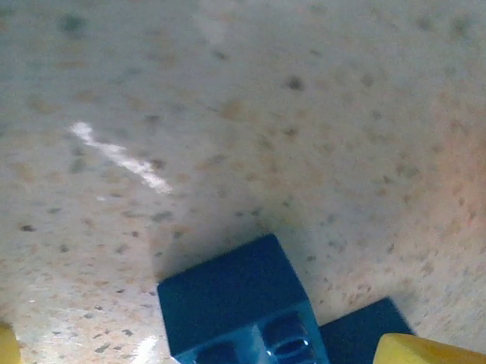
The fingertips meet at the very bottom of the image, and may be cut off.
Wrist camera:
In the tool frame, what is the left/right and up/down move toward the blue brick at 231,311 in centimetres? Digits only. Positive means right and up. Answer: [+0.8, +1.9]
